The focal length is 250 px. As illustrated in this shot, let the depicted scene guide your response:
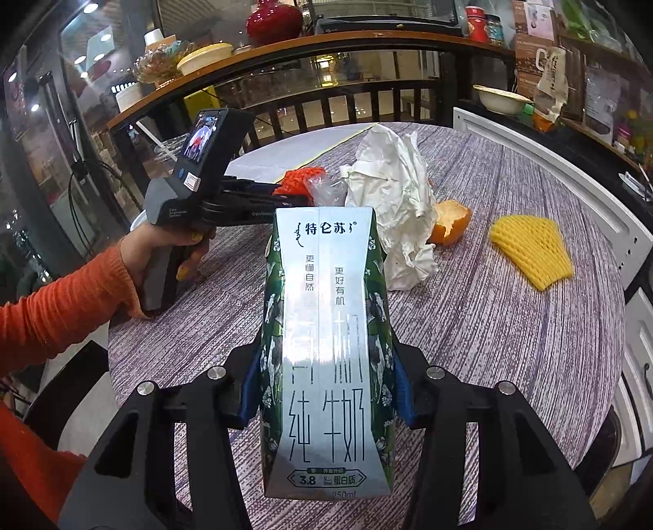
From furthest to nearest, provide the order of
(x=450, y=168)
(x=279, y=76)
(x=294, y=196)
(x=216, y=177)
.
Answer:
(x=279, y=76) → (x=450, y=168) → (x=294, y=196) → (x=216, y=177)

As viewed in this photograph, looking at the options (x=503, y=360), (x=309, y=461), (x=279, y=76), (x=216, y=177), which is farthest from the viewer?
(x=279, y=76)

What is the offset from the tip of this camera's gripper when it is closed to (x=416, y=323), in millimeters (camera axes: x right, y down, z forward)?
(68, 10, 55)

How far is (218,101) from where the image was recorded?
1145mm

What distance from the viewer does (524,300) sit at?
0.563 feet

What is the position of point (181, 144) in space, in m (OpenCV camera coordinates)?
(-0.262, -0.214, 0.355)

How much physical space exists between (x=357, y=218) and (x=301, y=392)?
0.232 feet

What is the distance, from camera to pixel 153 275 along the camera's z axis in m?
0.21

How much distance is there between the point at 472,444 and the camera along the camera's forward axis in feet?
0.36

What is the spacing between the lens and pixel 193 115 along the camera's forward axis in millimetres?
1031

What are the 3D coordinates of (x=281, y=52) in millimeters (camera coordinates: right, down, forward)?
(-136, -623, 534)

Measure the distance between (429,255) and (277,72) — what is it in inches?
56.90

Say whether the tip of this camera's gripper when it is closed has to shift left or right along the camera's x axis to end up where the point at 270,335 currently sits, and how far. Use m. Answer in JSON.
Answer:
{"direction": "left", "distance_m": 0.021}

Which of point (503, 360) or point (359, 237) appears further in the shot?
point (503, 360)

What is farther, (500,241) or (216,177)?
(500,241)

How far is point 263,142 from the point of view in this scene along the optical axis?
49.51 inches

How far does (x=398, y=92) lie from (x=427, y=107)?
0.796 feet

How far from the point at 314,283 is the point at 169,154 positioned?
415mm

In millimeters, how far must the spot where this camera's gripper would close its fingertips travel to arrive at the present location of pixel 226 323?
129

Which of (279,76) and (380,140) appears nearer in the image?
(380,140)

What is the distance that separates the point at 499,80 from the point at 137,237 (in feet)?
4.53

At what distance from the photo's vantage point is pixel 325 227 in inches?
3.97

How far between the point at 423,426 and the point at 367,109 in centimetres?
148.9

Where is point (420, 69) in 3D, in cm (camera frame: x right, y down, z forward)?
(57.6, -120.9, 112.9)

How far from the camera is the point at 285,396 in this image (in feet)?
0.24

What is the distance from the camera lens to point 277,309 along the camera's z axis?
3.44 inches

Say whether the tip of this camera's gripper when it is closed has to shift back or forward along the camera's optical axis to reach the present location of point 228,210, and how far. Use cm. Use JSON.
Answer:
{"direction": "forward", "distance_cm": 6.2}
